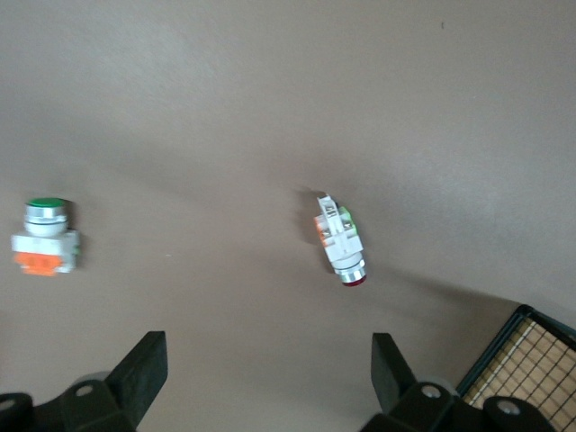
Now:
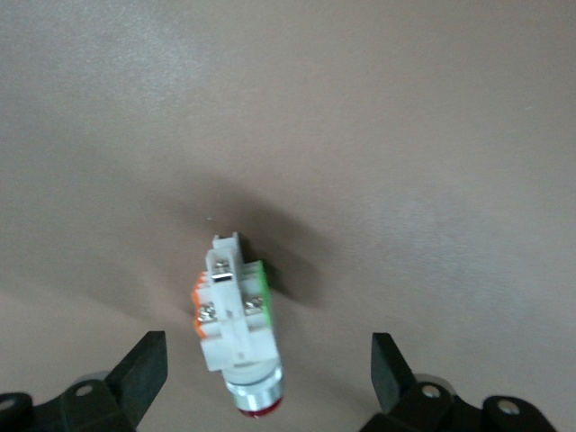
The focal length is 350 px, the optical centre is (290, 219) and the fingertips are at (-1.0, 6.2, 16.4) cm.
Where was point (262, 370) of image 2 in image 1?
[354, 260]
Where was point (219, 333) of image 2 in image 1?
[333, 242]
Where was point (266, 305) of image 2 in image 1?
[354, 225]
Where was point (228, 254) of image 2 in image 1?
[331, 203]
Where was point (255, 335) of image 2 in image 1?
[351, 240]
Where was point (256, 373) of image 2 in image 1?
[351, 262]
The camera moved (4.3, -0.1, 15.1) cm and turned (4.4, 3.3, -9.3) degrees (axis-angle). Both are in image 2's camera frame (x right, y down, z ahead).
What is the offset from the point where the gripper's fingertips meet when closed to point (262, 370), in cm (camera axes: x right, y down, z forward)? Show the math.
Same point in image 1: (354, 260)
Lens distortion: small
With the camera's turn undone = (354, 260) rotated by (-4.4, -3.3, 9.3) degrees = (324, 295)
Disparity in y = 295 - 370 = -75 px
Pixels from centre = 295 - 219 = 76 px
Depth = (focal length * move down - pixels from centre * move ahead) / disparity = (350 * (-0.1) - 76 * 15.1) / (-75) = (-35 - 1147.6) / (-75) = -1182.6 / (-75) = 15.8 cm
Right of the camera = (x - centre x) * depth / focal length = (262 - 290) * 15.8 / 350 = -1.3 cm
Down from the camera = (y - centre y) * depth / focal length = (370 - 219) * 15.8 / 350 = 6.8 cm
From the fingertips = (right, down, depth) - fingertips = (-1.3, 6.8, 15.8) - (-1.0, 6.2, 16.4) = (-0.3, 0.6, -0.6) cm
Would the fingertips close on that exact spot? yes
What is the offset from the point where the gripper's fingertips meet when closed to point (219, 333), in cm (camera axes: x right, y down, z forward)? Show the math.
Same point in image 1: (333, 242)
Lens distortion: small
With the camera's turn undone = (333, 242) rotated by (-4.4, -3.3, 9.3) degrees = (307, 274)
Disparity in x = 307 - 219 = 88 px
Pixels from centre = 307 - 290 = 17 px
Depth = (focal length * move right - pixels from centre * move ahead) / disparity = (350 * 4.3 - 17 * 15.1) / 88 = (1505 - 256.7) / 88 = 1248.3 / 88 = 14.2 cm
Right of the camera = (x - centre x) * depth / focal length = (219 - 290) * 14.2 / 350 = -2.9 cm
Down from the camera = (y - centre y) * depth / focal length = (333 - 219) * 14.2 / 350 = 4.6 cm
From the fingertips = (right, down, depth) - fingertips = (-2.9, 4.6, 14.2) - (-1.0, 6.2, 16.4) = (-1.9, -1.6, -2.2) cm
Would the fingertips close on that exact spot? no
